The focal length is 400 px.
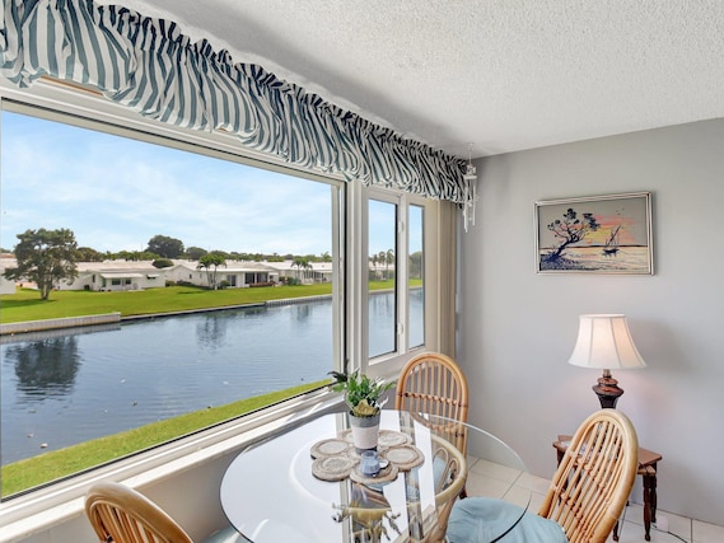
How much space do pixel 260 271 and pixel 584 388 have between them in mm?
2332

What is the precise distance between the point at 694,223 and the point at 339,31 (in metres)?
2.38

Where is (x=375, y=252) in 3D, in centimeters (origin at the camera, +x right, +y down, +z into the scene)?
(10, -13, 284)

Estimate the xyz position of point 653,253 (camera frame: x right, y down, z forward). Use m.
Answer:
(1.84, -0.11, 2.54)

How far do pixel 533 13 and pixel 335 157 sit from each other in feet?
3.38

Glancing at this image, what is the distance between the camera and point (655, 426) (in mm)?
2547

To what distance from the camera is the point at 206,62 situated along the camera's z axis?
1.52 m

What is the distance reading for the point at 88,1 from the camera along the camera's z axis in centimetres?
121

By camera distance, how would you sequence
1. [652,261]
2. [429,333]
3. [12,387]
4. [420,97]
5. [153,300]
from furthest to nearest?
1. [429,333]
2. [652,261]
3. [420,97]
4. [153,300]
5. [12,387]

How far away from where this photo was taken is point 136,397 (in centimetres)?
163

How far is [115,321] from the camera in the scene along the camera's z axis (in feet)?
5.15

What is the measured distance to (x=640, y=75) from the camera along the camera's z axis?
1.85 m

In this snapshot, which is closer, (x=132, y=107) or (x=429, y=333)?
(x=132, y=107)

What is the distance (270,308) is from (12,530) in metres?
1.30

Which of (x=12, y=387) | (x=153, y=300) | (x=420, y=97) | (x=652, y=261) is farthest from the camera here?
(x=652, y=261)

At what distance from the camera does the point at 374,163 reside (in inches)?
91.4

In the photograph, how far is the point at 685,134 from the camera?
246cm

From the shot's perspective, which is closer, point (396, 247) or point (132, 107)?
point (132, 107)

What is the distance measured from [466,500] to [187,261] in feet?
5.35

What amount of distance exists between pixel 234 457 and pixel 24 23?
170 centimetres

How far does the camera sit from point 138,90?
1298 mm

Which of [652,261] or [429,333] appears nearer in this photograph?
[652,261]

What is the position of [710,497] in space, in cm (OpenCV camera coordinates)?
(207, 134, 239)
